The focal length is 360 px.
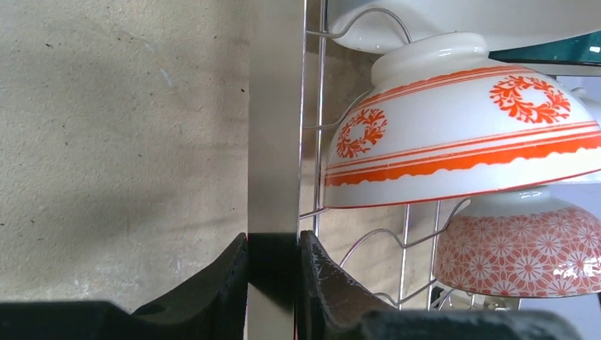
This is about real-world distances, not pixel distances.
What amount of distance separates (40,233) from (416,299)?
1.068 ft

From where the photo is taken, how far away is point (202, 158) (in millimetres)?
171

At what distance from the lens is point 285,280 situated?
12.6cm

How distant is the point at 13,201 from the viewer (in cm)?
12.3

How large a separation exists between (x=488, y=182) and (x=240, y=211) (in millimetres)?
120

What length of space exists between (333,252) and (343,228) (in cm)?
1.9

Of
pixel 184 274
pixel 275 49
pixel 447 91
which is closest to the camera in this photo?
pixel 275 49

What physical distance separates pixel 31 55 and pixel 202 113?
6.7cm

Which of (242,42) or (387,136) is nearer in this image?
(387,136)

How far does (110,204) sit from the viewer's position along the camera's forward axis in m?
0.145

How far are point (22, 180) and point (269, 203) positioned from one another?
8.9 cm

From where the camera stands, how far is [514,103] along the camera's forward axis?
13.6 centimetres

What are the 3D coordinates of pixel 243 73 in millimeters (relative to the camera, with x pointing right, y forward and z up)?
(-29, 180, 49)

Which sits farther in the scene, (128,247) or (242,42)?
(242,42)

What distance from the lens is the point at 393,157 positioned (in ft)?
0.468

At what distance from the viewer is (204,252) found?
17.9 centimetres

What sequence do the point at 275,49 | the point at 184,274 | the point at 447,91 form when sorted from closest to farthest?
the point at 275,49 → the point at 447,91 → the point at 184,274

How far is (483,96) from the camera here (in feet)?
0.455

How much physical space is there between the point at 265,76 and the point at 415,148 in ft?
0.211

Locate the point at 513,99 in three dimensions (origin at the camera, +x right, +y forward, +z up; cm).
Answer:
(8.2, 13.7, 2.7)

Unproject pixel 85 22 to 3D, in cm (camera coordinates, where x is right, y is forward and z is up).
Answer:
(-8.0, 13.1, 5.5)

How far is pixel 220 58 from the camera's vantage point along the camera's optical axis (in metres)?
0.170
